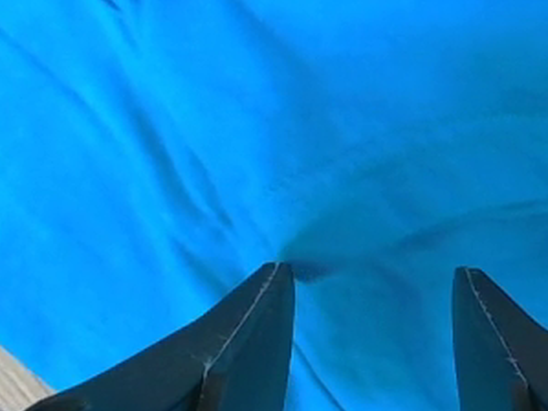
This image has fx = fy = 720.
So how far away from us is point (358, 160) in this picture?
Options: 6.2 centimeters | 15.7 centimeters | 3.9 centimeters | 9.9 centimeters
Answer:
15.7 centimeters
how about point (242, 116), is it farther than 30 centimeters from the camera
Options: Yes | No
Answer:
No
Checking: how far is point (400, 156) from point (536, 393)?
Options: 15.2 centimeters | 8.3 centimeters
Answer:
8.3 centimeters
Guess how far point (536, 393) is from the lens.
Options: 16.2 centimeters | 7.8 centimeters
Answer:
7.8 centimeters
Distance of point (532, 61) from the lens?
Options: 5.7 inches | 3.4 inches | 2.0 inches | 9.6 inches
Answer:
5.7 inches
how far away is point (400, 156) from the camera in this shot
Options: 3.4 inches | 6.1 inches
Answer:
6.1 inches
